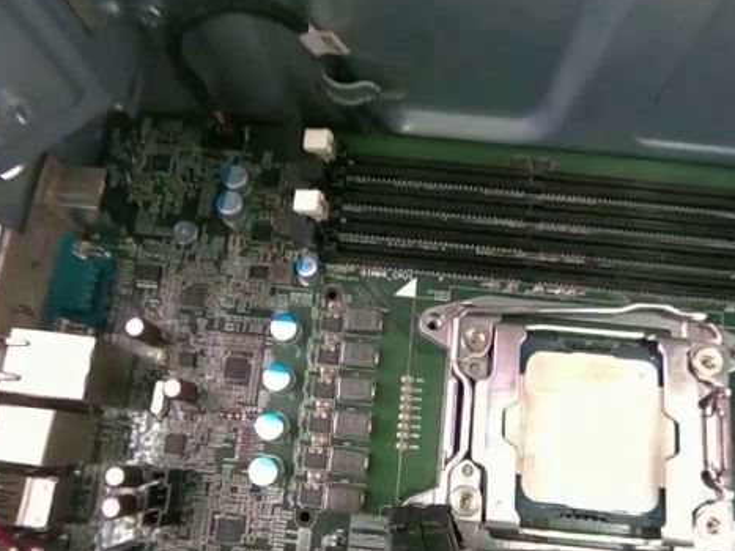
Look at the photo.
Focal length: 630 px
Operator: Find the distance between the cpu located at (583, 428) and the camera. In centimeters, please. Answer in JSON.
Robot: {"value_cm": 17.7}
Operator: Determine the physical width of the cpu located at (583, 428). In centimeters, please. Answer in JSON.
Robot: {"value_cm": 4.5}
Operator: Camera-to-motherboard located at (225, 377) range? In centimeters, please. Answer in JSON.
Robot: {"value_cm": 18.8}
